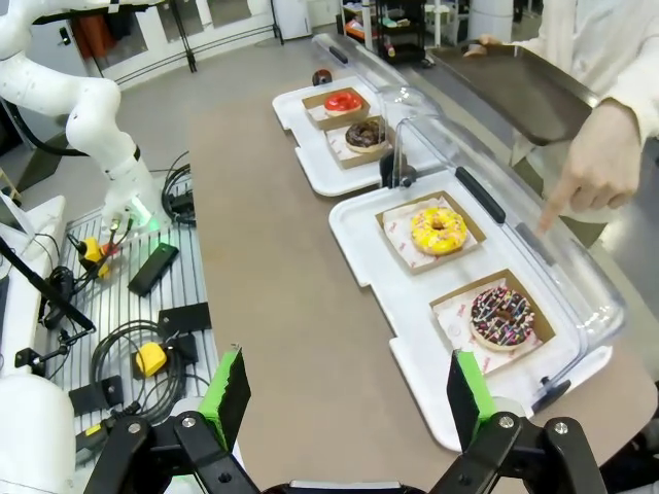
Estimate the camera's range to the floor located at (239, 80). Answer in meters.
2.984

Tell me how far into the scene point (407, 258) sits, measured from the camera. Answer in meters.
0.592

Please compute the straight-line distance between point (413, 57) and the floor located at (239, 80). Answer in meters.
1.551

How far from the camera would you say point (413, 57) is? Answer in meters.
2.922

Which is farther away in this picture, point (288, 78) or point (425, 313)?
point (288, 78)

